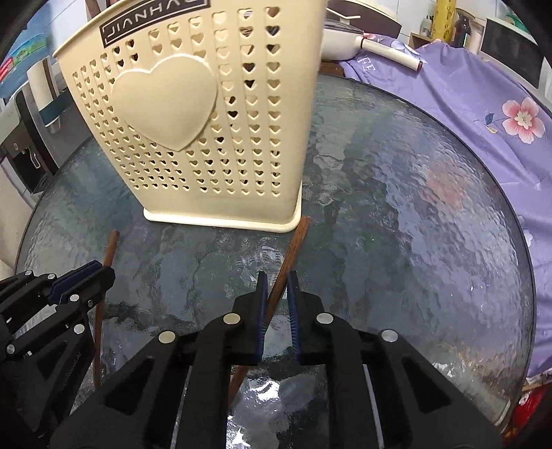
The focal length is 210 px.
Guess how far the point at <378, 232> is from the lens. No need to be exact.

Approximately 15 cm.

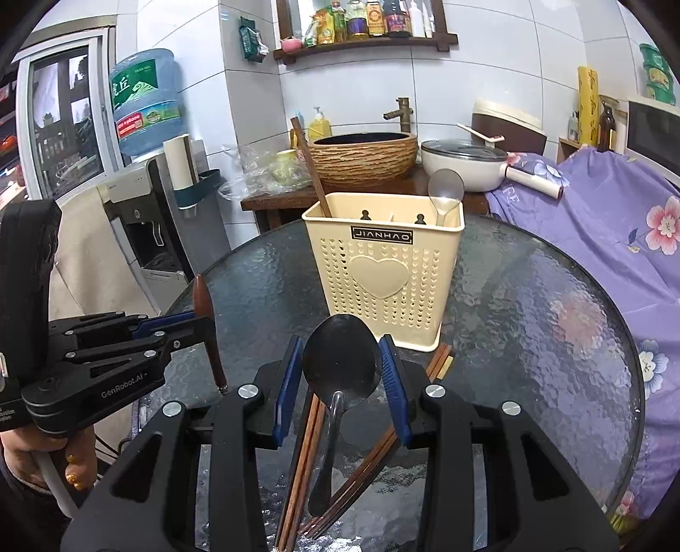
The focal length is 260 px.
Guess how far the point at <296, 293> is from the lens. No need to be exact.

Approximately 40 cm.

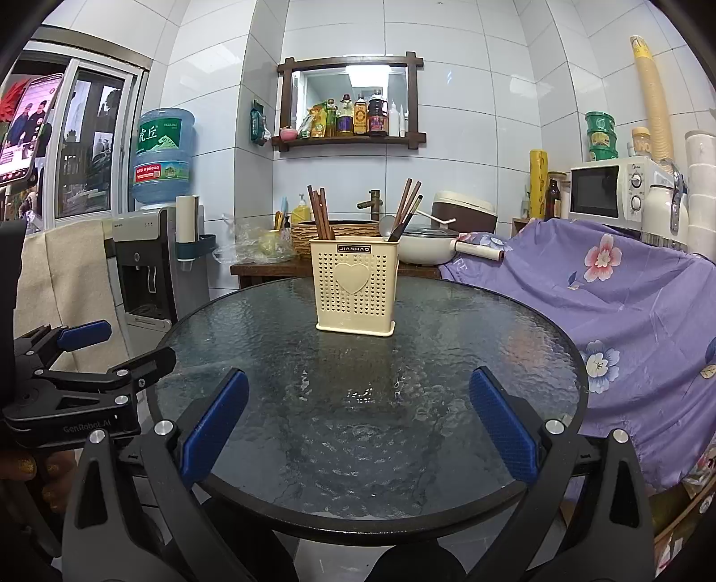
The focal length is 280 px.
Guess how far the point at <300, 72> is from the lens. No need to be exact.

Approximately 115 cm.

